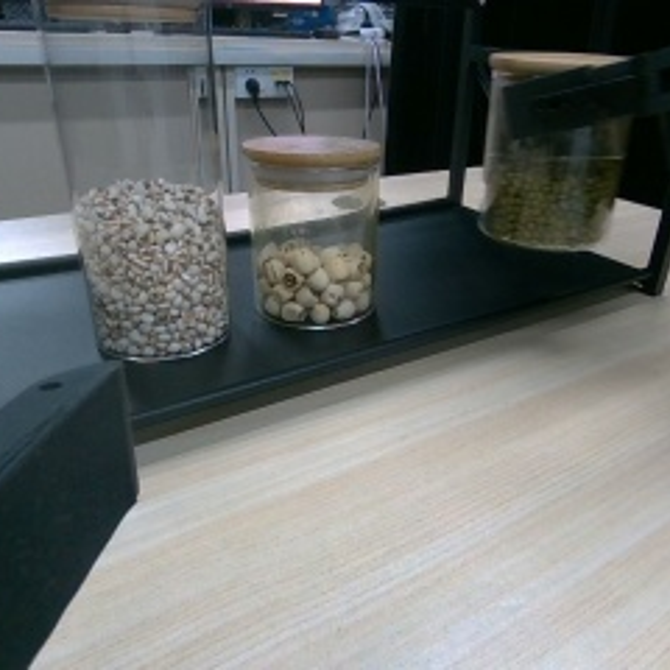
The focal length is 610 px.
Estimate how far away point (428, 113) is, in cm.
172.8
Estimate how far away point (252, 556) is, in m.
0.188
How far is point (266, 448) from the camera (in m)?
0.239
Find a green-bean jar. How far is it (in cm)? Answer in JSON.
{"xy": [551, 154], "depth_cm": 27.6}
